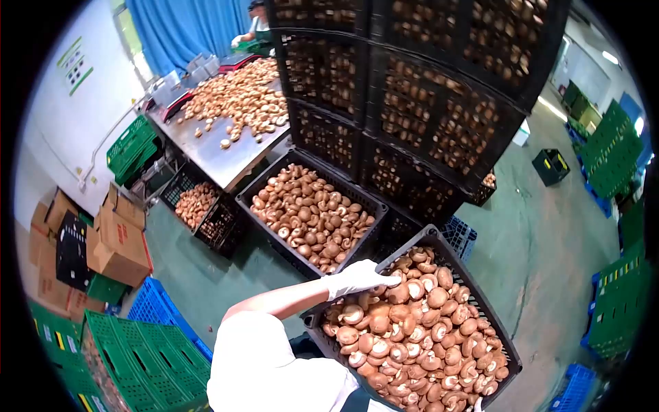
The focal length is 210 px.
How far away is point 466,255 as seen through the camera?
124.1 centimetres

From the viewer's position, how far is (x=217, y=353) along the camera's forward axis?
0.187 m

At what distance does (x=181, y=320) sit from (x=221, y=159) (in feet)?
4.283

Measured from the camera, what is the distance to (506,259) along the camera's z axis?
50.03 inches

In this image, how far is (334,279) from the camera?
0.385m

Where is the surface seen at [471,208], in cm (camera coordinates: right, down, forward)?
(113.9, -1.9, 153.4)

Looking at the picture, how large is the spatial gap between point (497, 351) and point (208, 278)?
176.5 cm

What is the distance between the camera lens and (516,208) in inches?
56.01

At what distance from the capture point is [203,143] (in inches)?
37.43

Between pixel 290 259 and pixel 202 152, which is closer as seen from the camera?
pixel 202 152

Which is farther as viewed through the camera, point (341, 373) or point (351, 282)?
point (351, 282)

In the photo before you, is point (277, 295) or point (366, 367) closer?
point (277, 295)

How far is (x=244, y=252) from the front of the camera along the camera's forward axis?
1.411 metres

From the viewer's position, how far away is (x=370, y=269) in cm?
42.4

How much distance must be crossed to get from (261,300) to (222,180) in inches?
25.38

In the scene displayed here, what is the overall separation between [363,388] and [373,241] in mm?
889

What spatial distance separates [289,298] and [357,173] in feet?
1.875

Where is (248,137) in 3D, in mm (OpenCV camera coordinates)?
(-431, -356, 920)

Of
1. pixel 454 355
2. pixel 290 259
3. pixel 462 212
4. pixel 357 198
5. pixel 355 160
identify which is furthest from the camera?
pixel 462 212

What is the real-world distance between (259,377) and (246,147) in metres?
0.936

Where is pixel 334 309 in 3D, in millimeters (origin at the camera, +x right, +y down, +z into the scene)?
(-5, 235, 468)

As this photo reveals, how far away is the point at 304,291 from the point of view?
35.8 centimetres

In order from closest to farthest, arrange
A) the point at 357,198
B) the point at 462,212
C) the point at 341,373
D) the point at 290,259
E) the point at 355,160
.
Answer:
the point at 341,373 → the point at 355,160 → the point at 357,198 → the point at 290,259 → the point at 462,212
